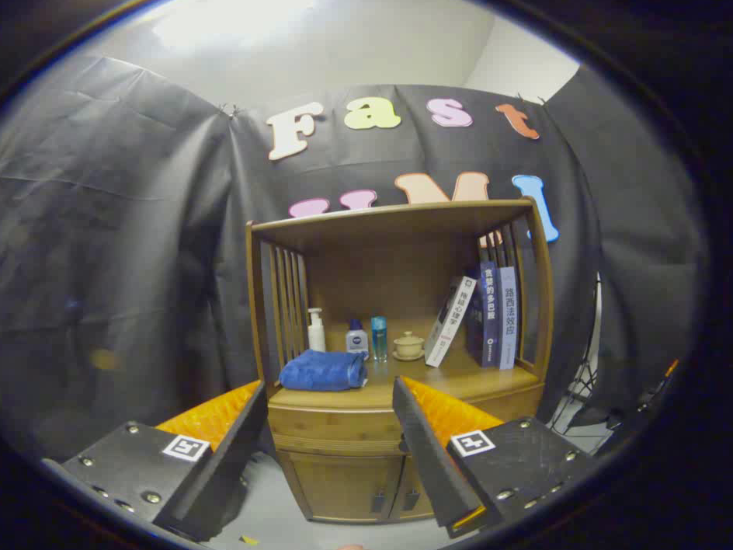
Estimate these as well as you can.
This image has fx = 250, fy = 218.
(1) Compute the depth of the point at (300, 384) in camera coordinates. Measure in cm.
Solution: Approximately 45.8cm
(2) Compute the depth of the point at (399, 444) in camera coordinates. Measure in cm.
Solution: Approximately 36.9cm
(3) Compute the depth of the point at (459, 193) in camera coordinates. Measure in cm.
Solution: Approximately 82.6cm
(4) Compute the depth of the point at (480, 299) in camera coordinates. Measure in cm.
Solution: Approximately 54.1cm
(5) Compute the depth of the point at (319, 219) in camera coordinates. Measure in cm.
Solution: Approximately 43.3cm
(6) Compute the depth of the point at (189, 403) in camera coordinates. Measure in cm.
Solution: Approximately 54.1cm
